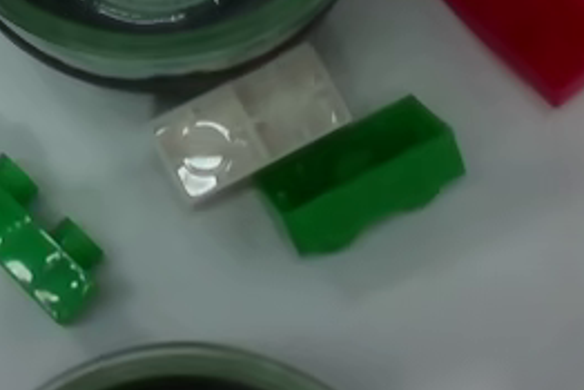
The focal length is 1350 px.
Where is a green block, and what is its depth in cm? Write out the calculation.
Location: (391, 161)
Edge pixels: (281, 220), (451, 131)
Size in the image = sqrt((451 - 281)^2 + (220 - 131)^2) = 192 px
Physical size: about 3.2 cm
Distance from the camera = focal length * physical size / size in the image = 1350 * 3.2 / 192 = 22.5 cm
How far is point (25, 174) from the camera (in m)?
0.232
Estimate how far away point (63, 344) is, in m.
0.234
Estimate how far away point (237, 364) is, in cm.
20.3
